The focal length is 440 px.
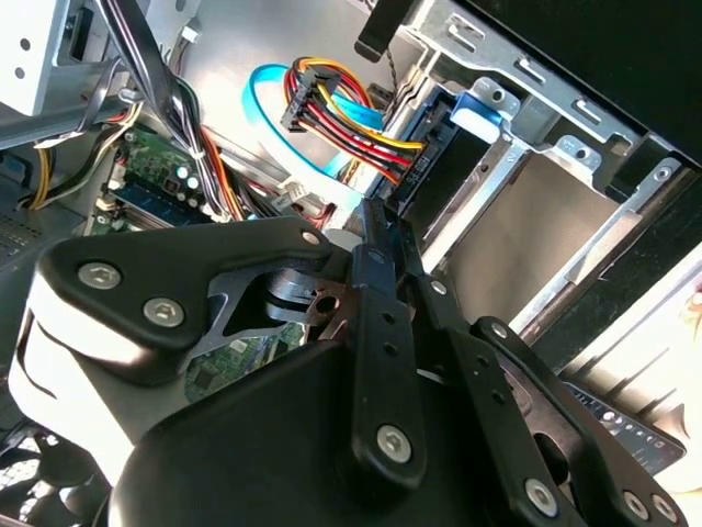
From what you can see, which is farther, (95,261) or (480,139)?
(480,139)

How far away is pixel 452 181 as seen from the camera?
0.531 feet

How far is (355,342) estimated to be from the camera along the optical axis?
8.3 cm

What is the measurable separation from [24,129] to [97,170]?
123mm

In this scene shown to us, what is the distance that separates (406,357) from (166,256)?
0.163ft

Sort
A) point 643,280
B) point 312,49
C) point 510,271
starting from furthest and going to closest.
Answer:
point 312,49
point 510,271
point 643,280

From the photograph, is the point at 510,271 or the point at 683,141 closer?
the point at 683,141

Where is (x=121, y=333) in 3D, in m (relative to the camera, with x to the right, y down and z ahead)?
(-0.034, 0.011, 0.065)

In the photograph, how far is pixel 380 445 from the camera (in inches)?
2.44

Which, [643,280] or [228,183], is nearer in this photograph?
[643,280]

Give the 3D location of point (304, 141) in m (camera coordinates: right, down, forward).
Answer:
(-0.033, -0.086, 0.312)

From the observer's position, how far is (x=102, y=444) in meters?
0.07

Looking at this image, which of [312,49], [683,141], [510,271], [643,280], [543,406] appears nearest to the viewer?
[543,406]

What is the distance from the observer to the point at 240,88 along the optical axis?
301mm

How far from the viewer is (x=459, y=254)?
12.74 inches

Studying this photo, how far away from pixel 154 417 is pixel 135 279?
0.02m

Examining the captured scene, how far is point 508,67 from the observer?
0.13 m

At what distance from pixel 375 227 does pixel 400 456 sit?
8.6 centimetres

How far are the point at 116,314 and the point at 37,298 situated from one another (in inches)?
0.55

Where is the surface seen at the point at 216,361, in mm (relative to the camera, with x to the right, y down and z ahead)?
(-120, 91, 390)

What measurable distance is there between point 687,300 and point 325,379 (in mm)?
381

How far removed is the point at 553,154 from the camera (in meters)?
0.16

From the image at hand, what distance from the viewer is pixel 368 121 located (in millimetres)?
195
